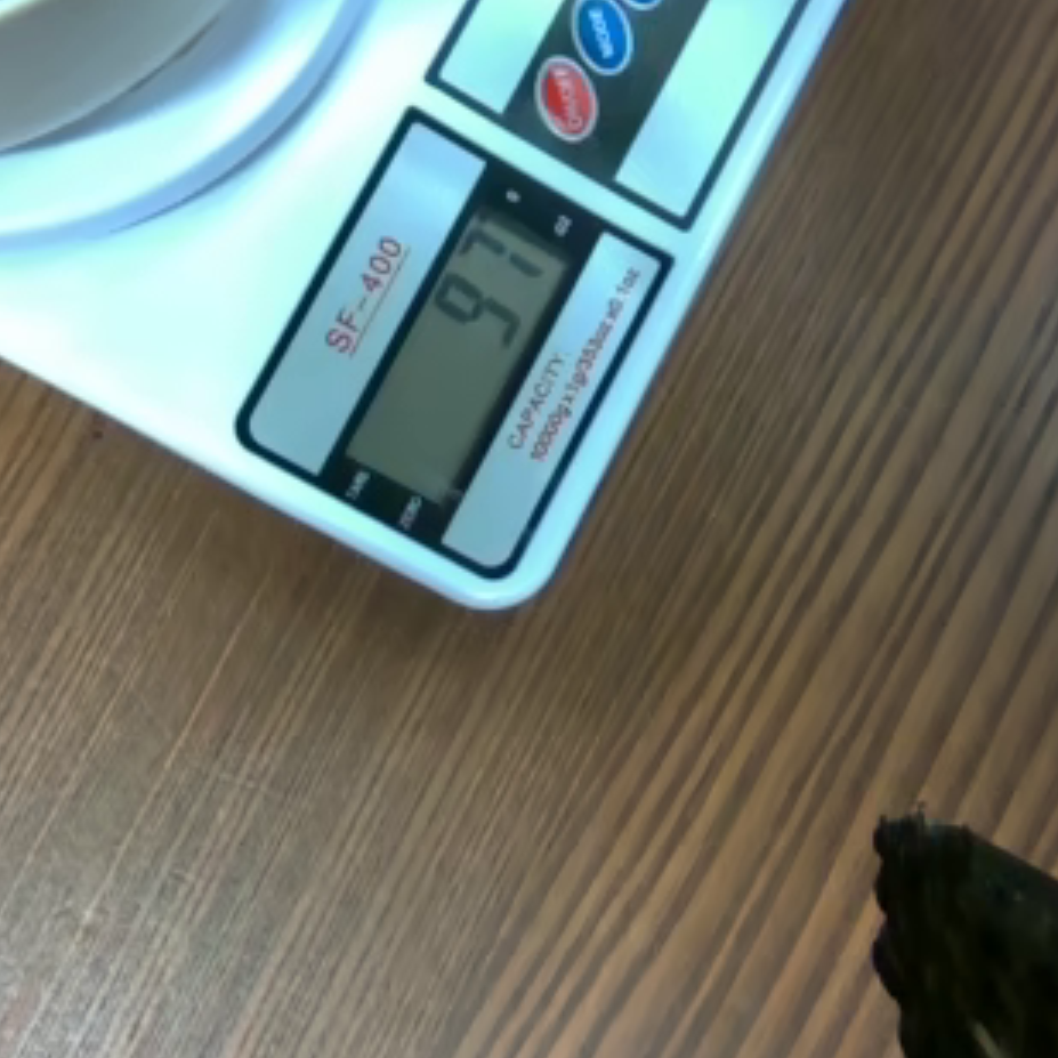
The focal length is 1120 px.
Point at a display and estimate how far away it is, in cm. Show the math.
Position in the image: (477, 323)
Opposite edges: (398, 480), (522, 232)
Size in the image = √((522 - 398)² + (480 - 232)²) = 277 px
True size ≈ 5.0 cm
Depth = focal length · true size / size in the image = 1120 · 5.0 / 277 = 20.2 cm
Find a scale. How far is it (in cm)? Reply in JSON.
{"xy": [350, 258], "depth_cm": 19.8}
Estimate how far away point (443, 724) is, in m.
0.214
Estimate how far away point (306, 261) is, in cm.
19.7
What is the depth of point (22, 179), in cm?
18.6
